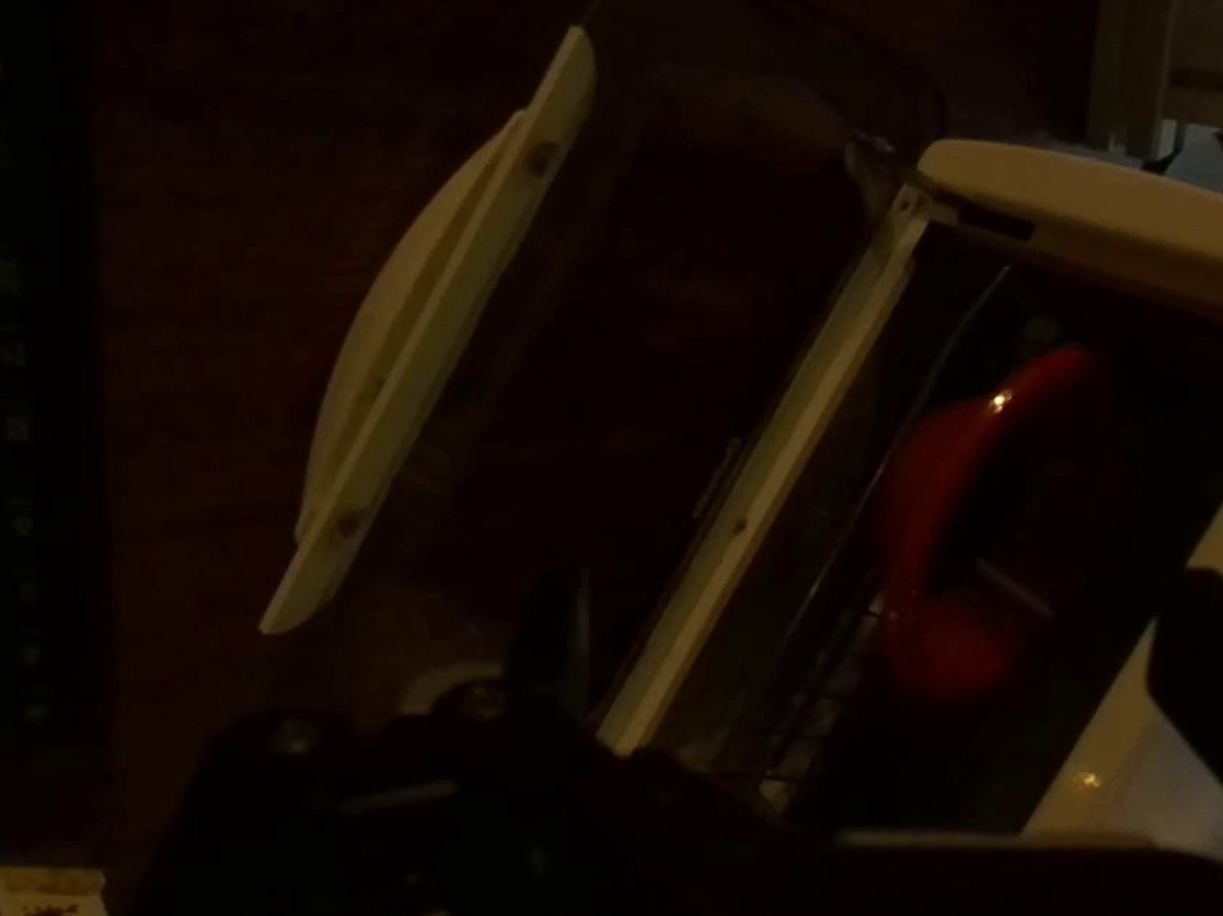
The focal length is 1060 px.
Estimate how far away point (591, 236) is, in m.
0.366
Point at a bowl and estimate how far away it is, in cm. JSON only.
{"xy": [935, 491], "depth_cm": 35.7}
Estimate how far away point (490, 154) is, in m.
0.311
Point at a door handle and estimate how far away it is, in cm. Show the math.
Location: (415, 353)
Opposite edges: (269, 599), (572, 27)
Size in the image = sqrt((572 - 269)**2 + (599 - 27)**2) = 647 px
Real size ~ 20.2 cm
Depth = focal length * real size / size in the image = 1060 * 20.2 / 647 = 33.1 cm
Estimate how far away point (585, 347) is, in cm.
38.3
